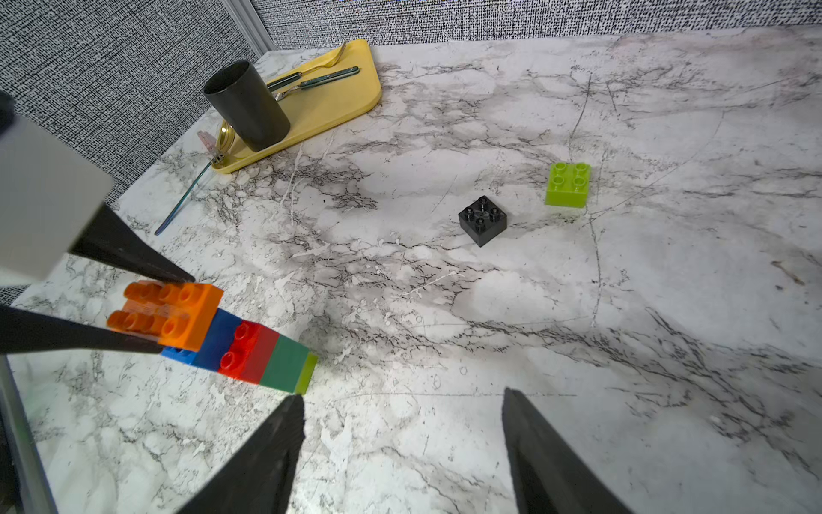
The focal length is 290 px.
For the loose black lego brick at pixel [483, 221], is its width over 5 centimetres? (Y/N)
N

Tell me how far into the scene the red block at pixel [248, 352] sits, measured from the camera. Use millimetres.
About 177 millimetres.

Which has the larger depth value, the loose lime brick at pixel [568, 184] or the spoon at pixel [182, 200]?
I'd go with the spoon.

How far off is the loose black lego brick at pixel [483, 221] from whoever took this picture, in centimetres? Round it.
About 26 centimetres from the camera.

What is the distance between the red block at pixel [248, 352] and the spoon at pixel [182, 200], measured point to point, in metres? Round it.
approx 0.42 metres

